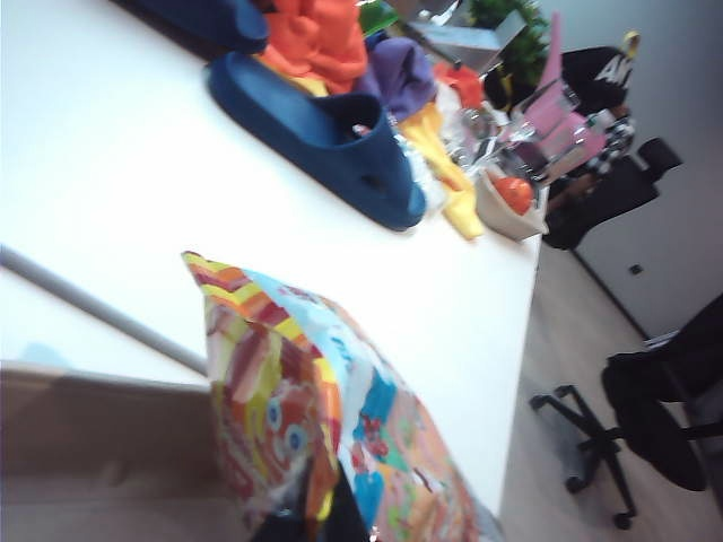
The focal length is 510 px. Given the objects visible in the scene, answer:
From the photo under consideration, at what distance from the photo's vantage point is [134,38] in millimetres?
432

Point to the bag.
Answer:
[322, 395]

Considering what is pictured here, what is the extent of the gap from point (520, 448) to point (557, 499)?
245 millimetres

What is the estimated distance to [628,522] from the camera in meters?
2.33

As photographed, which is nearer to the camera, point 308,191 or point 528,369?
point 308,191

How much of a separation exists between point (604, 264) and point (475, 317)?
190.18 inches

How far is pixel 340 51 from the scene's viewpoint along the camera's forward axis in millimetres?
636

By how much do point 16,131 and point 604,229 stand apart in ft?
16.77

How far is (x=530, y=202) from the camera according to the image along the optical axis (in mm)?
894

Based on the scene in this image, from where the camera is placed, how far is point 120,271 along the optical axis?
0.29 metres

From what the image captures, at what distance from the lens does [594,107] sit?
168.5 centimetres

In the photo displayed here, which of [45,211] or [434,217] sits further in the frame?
[434,217]

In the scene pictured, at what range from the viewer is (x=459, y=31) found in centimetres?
117.9

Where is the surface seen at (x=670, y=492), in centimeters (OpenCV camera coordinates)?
(178.3, 131.5, 306.4)

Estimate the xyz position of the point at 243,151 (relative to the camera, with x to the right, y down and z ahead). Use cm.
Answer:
(-11.2, -10.6, 45.2)

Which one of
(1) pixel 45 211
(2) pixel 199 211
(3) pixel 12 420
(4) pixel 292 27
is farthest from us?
(4) pixel 292 27

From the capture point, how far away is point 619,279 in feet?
16.24

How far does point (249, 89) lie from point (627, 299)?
5.29 meters
